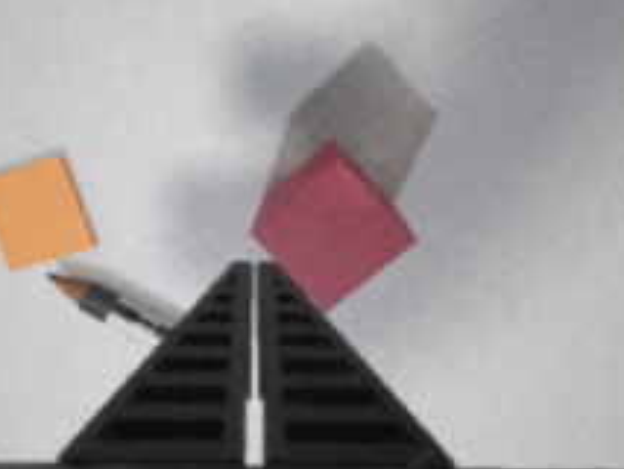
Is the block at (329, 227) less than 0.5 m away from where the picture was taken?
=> yes
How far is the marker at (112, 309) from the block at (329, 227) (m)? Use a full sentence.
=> The straight-line distance between the marker at (112, 309) and the block at (329, 227) is 0.136 m.
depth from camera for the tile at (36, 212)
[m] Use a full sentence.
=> The estimated depth of the tile at (36, 212) from the camera is 0.268 m.
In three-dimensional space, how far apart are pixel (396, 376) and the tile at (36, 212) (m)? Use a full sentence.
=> Pixel (396, 376) and the tile at (36, 212) are 0.216 m apart.
